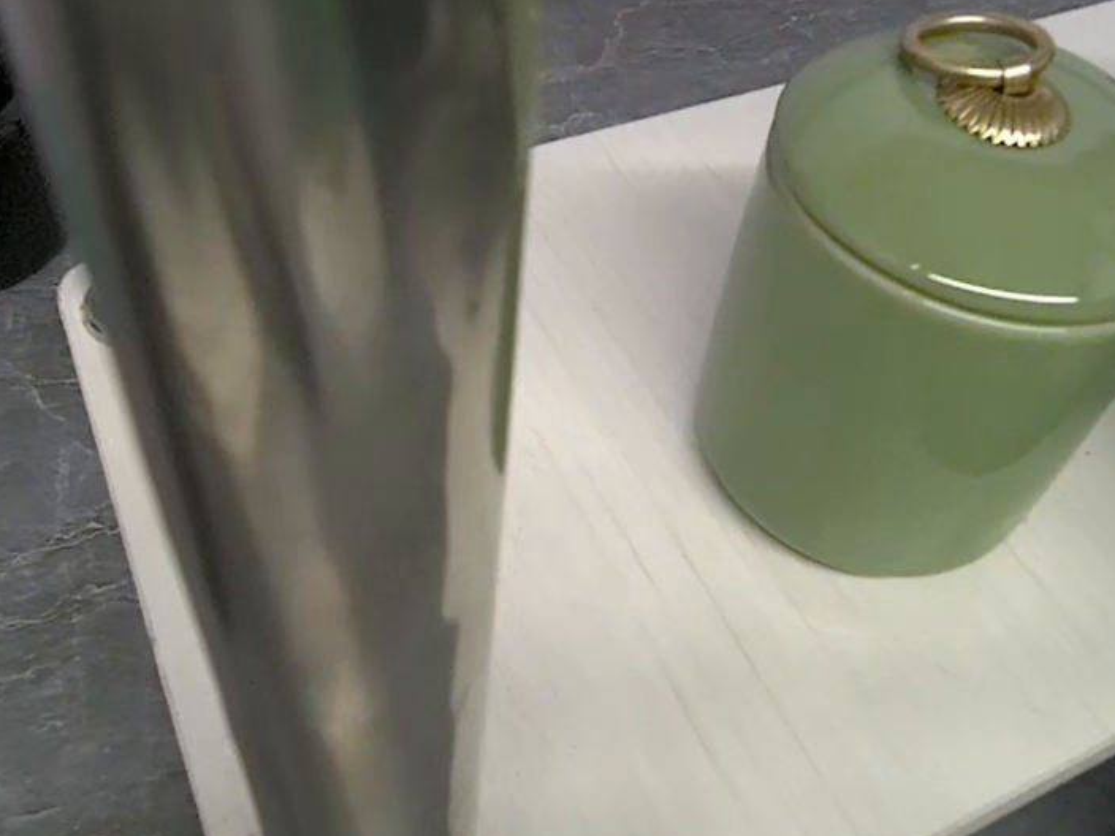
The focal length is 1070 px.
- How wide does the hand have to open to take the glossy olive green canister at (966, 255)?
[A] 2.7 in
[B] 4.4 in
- [A]
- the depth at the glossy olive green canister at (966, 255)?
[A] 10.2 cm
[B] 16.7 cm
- [B]
